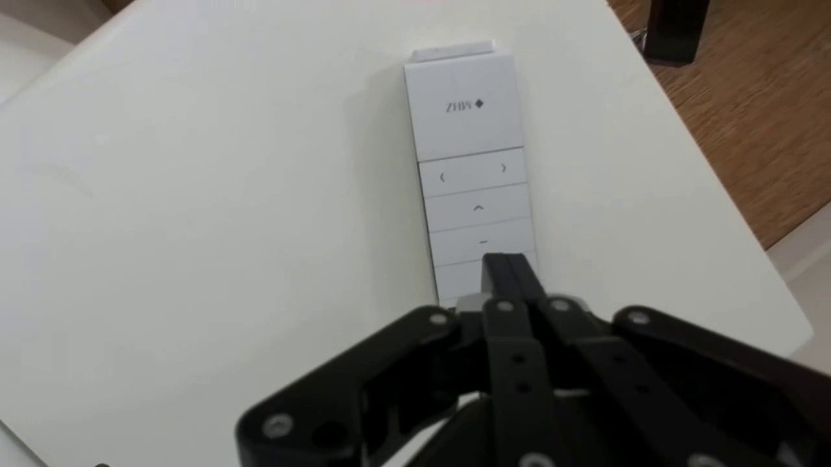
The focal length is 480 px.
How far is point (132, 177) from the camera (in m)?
0.190
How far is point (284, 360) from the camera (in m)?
0.203
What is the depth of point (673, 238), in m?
0.210
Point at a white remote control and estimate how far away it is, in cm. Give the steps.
Position in the image: (471, 195)
Edge pixels: (421, 180), (524, 165)
Size in the image = √((524 − 421)² + (180 − 165)²) = 104 px
Physical size ≈ 4.1 cm
Distance from the camera = focal length × physical size / size in the image = 480 × 4.1 / 104 = 18.9 cm
